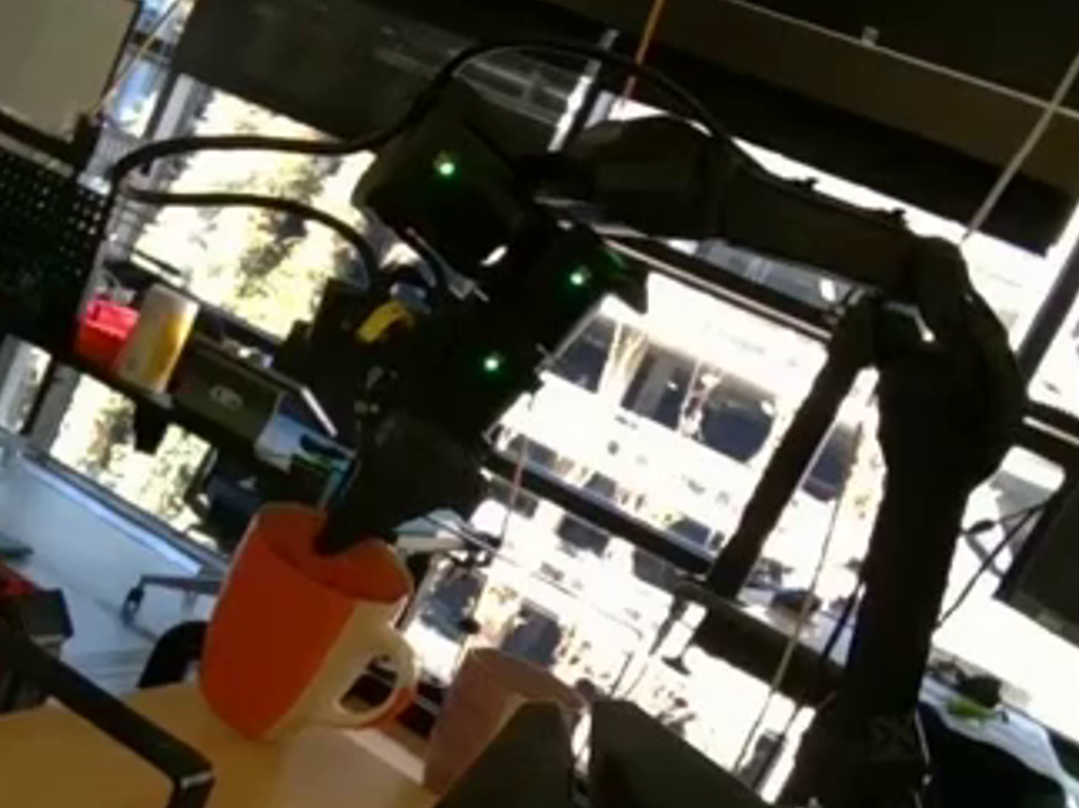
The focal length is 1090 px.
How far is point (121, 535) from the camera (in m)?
3.724
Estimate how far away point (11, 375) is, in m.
2.943
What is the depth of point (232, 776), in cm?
51.4
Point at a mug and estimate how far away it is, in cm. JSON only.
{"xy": [309, 609], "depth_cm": 54.6}
